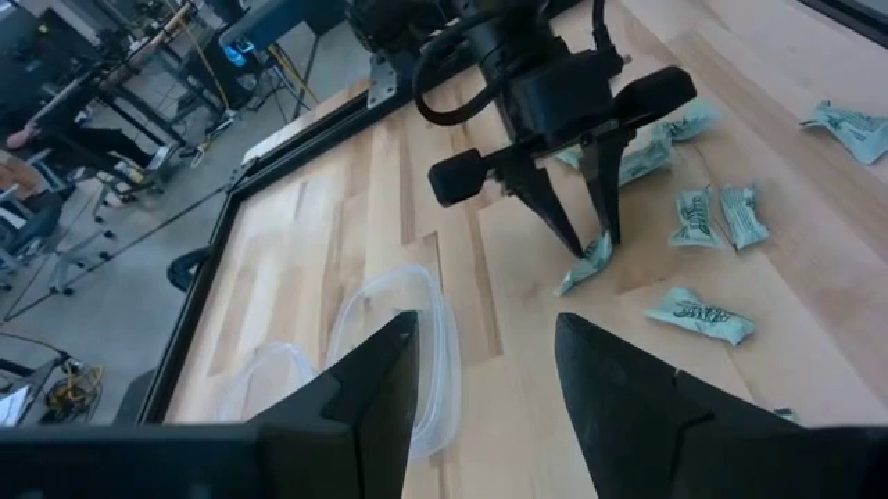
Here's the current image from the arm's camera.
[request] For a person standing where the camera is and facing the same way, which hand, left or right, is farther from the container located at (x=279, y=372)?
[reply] right
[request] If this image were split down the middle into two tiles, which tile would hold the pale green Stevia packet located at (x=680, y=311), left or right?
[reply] right
